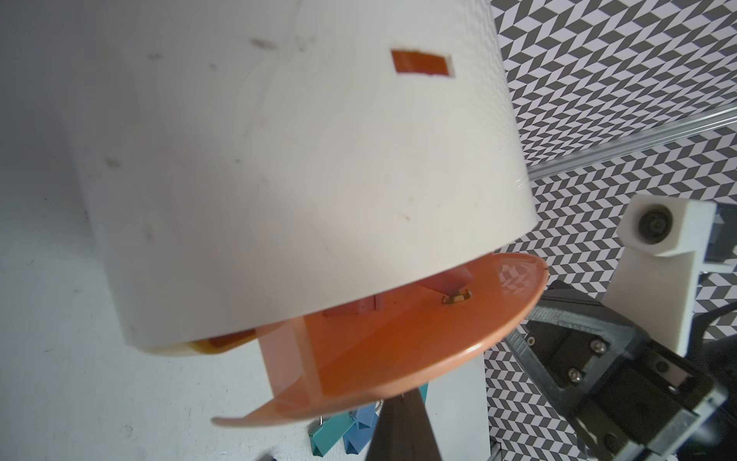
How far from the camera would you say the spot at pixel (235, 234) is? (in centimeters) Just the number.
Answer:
6.8
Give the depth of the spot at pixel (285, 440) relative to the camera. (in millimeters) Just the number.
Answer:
268
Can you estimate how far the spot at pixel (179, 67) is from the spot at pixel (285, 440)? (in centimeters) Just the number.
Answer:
31.6
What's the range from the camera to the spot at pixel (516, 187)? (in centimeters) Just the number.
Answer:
9.8
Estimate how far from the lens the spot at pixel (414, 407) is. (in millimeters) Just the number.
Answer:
70
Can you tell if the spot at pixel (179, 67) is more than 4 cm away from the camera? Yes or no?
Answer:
Yes
